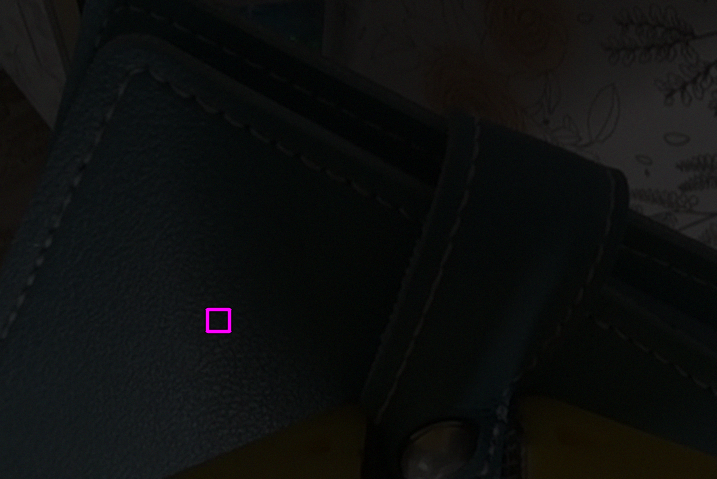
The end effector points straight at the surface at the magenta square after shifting 2.6 cm left and 1.8 cm up.
